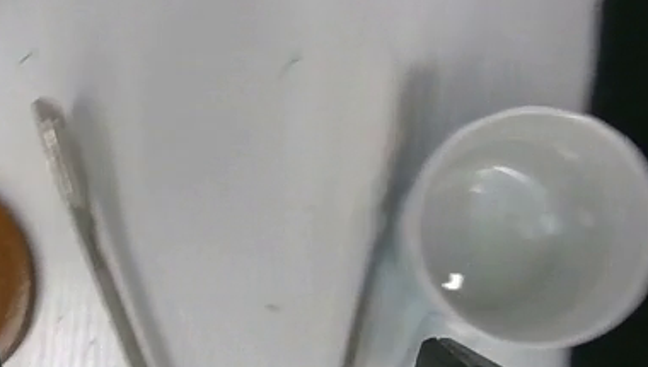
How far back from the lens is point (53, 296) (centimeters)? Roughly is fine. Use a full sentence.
Point (53, 296) appears at a camera distance of 36 cm.

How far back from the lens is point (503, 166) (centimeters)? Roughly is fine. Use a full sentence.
Point (503, 166) appears at a camera distance of 35 cm.

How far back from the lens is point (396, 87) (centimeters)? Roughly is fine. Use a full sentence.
Point (396, 87) appears at a camera distance of 37 cm.

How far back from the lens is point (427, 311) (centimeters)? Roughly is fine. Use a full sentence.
Point (427, 311) appears at a camera distance of 36 cm.

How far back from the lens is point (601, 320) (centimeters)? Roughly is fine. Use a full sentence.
Point (601, 320) appears at a camera distance of 27 cm.

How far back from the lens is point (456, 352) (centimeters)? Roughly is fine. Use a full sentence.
Point (456, 352) appears at a camera distance of 14 cm.

